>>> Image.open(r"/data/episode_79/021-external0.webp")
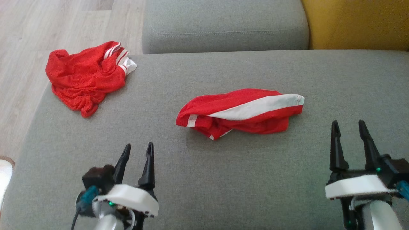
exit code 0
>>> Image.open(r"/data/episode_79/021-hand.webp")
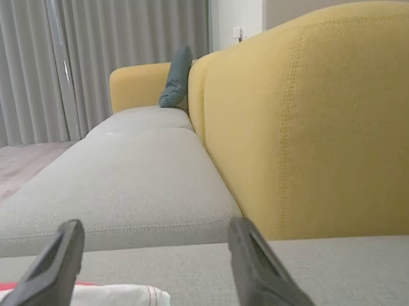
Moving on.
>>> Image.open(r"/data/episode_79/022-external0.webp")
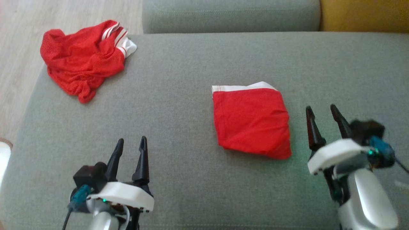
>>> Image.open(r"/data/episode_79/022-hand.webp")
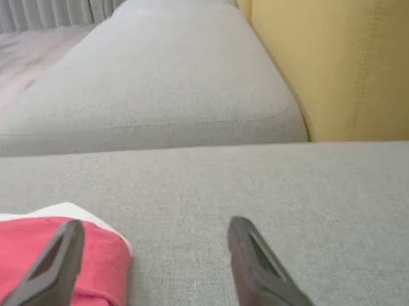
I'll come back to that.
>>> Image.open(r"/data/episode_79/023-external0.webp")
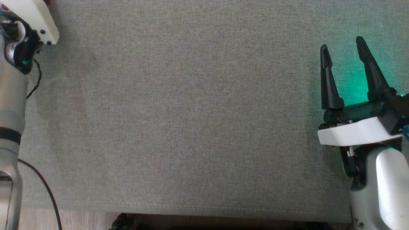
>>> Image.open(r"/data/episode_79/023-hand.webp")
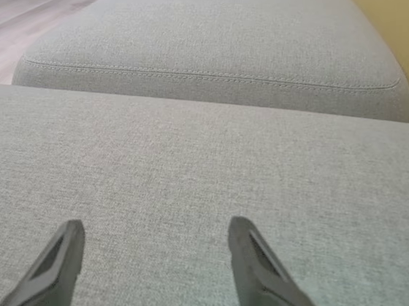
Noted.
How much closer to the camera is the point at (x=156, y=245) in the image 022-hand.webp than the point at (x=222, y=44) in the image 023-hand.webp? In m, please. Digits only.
0.25
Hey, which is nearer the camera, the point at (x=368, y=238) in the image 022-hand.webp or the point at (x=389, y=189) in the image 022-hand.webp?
point at (x=368, y=238) in the image 022-hand.webp
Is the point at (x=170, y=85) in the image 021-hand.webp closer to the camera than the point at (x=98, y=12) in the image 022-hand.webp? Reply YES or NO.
YES
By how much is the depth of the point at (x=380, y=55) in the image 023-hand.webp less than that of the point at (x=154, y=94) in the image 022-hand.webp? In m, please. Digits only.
0.10
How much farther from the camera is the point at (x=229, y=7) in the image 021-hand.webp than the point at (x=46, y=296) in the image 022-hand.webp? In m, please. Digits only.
2.65
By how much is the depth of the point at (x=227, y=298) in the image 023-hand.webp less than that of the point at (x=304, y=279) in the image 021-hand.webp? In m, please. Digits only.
0.25
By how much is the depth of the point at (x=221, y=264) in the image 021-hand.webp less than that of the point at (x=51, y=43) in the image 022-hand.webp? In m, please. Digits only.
2.53
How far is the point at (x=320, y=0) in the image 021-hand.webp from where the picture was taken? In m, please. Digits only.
1.23
